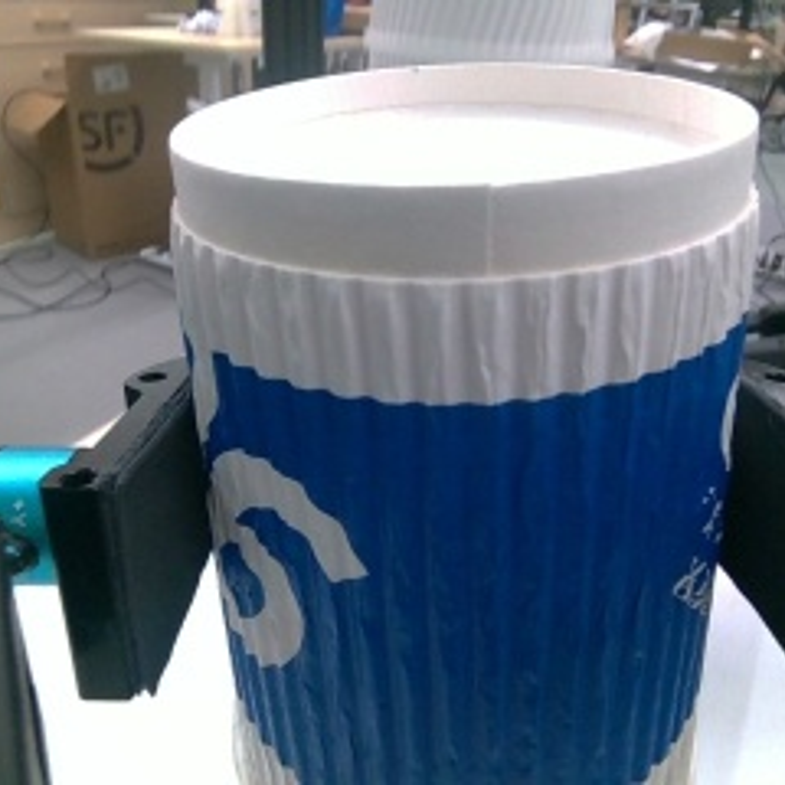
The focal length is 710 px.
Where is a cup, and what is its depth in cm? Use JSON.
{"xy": [469, 492], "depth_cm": 6.5}
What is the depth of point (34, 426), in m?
1.559
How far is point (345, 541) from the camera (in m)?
0.069
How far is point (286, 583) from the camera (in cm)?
7.5
